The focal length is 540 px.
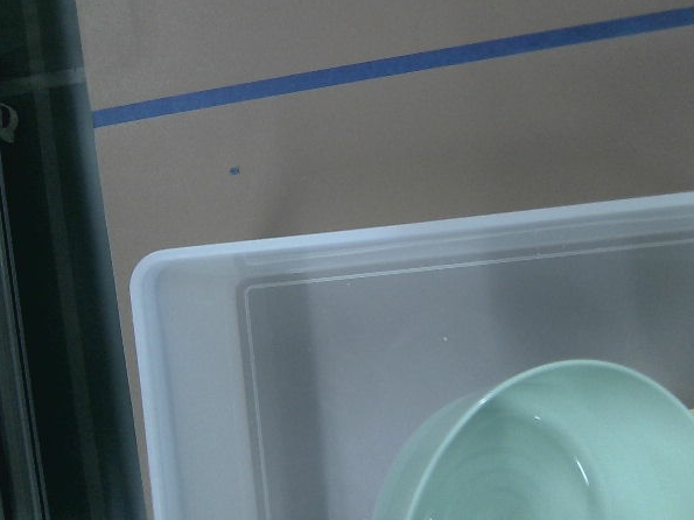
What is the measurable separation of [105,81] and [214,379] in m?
0.18

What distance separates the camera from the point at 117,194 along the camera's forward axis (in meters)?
0.31

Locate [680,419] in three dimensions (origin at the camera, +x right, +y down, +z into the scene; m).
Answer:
(0.121, 0.058, 0.196)

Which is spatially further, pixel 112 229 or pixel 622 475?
pixel 112 229

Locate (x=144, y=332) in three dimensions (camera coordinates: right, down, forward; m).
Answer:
(-0.077, 0.028, 0.207)

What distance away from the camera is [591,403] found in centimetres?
21.4

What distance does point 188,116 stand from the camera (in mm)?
311

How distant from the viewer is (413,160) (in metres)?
0.30

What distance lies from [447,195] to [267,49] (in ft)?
0.43

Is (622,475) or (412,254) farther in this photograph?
(412,254)

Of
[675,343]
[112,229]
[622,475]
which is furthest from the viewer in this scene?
[112,229]

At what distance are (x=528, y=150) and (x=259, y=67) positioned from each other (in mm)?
158

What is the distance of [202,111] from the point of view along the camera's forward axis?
0.31m

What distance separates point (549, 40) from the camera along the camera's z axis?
29.7cm

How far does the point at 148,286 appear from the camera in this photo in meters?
0.21

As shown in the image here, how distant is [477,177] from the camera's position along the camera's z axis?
298mm

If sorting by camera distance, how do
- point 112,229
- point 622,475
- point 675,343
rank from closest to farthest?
point 622,475, point 675,343, point 112,229

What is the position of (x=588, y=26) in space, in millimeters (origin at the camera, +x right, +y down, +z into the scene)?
(132, -128, 295)

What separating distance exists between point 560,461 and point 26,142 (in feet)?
4.11

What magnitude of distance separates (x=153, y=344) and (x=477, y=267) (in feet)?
0.56

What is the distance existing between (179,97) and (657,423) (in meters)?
0.28

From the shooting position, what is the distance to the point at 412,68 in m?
0.30

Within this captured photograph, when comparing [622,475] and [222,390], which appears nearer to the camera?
[622,475]
